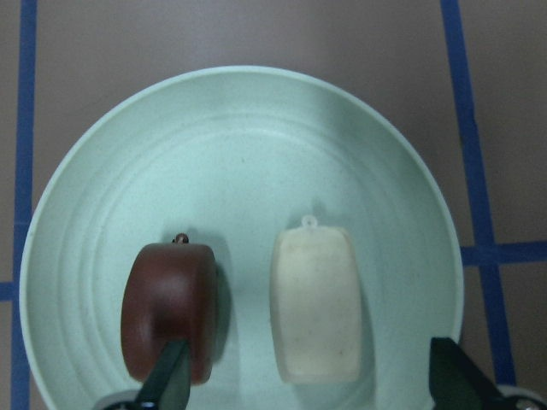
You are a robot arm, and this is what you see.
### After releasing the reddish-brown bun seen at x=172, y=308, which way in the camera image should the wrist move to get to the cream-white bun seen at x=316, y=302, left or right?
right

### Measuring how far the cream-white bun seen at x=316, y=302 is from the reddish-brown bun seen at x=172, y=308, with the tape's end hooked on the cream-white bun seen at x=316, y=302, which way does the tape run across the photo: right or left?
left

